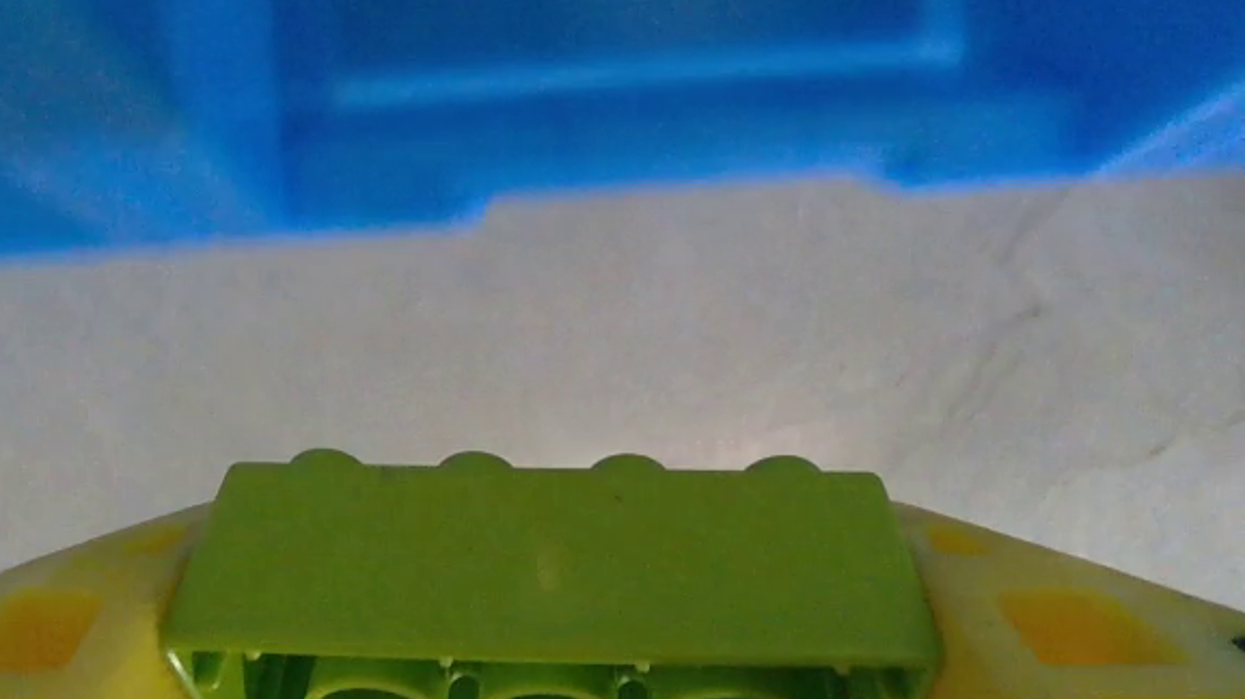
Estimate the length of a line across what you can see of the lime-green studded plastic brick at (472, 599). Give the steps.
Real size ~ 6.4 cm
Endpoints: (175, 599), (922, 599)
Size in pixels = 922 - 175 = 747 px
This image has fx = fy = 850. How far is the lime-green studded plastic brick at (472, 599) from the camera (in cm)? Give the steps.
Distance = focal length * real size / size in pixels = 850 * 6.4 / 747 = 7.3 cm
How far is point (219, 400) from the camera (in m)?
0.200
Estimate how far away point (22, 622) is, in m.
0.070
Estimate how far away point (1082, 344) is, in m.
0.207
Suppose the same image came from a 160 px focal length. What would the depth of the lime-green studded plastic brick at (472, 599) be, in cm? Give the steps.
Distance = focal length * real size / size in pixels = 160 * 6.4 / 747 = 1.4 cm
